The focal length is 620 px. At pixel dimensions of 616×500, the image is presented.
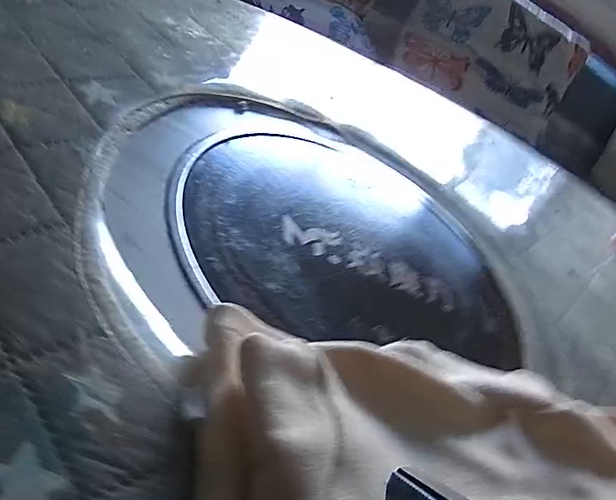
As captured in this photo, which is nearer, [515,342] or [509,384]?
[509,384]

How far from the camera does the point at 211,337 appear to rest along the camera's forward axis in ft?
0.749

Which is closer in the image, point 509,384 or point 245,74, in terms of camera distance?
point 509,384

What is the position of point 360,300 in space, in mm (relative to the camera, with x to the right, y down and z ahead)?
(28, 26, 319)

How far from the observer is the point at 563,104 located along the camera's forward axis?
6.765ft

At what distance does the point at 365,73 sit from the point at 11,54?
0.358m

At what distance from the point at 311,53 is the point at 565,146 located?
5.994ft

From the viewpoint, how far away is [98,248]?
9.86 inches

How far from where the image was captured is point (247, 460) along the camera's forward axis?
19.0 cm

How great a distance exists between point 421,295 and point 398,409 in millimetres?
122

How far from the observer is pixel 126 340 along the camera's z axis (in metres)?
0.222

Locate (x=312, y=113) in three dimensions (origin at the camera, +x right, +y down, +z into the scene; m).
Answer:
(0.005, -0.102, 0.457)

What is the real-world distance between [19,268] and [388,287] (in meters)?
0.198

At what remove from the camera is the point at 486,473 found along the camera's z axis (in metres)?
0.244

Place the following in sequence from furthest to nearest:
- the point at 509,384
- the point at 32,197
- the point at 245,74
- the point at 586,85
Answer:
the point at 586,85 → the point at 245,74 → the point at 509,384 → the point at 32,197

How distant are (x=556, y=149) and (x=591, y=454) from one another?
6.658 feet

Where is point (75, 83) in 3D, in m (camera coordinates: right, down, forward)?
(-0.133, -0.102, 0.337)

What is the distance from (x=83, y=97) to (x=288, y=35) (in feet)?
0.951

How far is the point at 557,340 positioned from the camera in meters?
0.402

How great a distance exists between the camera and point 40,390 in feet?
0.618

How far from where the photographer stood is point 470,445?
0.825 feet

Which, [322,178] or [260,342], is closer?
[260,342]

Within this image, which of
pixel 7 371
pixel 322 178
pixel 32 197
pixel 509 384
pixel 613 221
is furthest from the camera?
pixel 613 221
